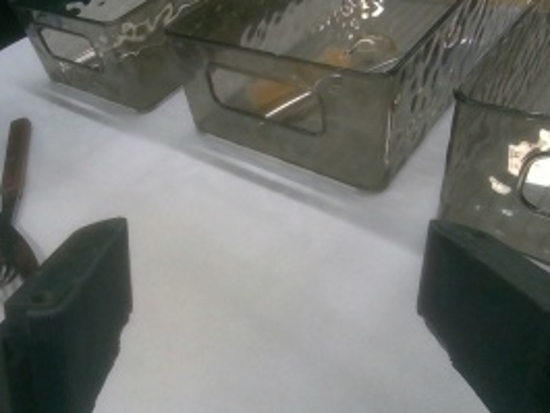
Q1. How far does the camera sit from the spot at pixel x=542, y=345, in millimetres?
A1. about 71 millimetres

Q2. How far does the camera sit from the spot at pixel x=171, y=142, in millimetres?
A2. about 329 millimetres

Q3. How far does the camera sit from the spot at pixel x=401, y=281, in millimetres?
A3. about 224 millimetres

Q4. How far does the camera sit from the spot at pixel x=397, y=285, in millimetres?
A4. about 222 millimetres

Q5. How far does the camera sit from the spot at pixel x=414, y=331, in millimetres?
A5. about 205 millimetres

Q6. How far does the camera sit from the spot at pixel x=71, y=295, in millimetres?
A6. about 64 millimetres

